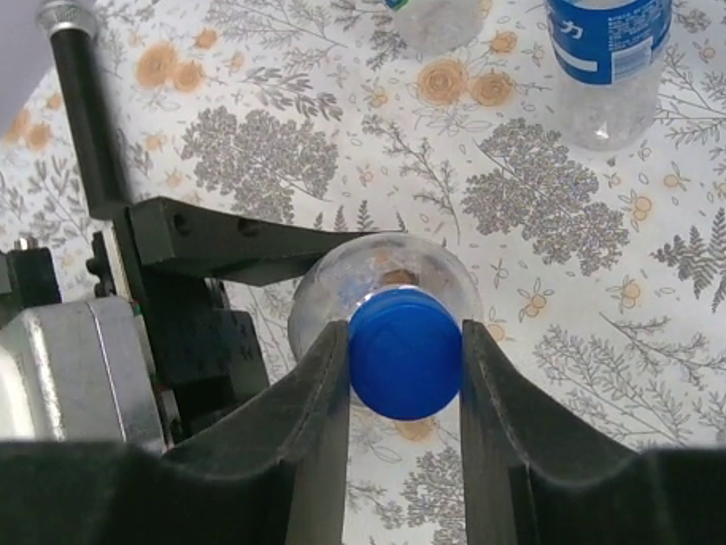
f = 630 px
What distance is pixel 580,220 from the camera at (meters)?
0.418
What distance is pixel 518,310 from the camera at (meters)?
0.422
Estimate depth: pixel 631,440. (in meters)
0.380
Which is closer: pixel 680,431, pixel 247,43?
pixel 680,431
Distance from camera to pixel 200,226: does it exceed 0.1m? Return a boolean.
True
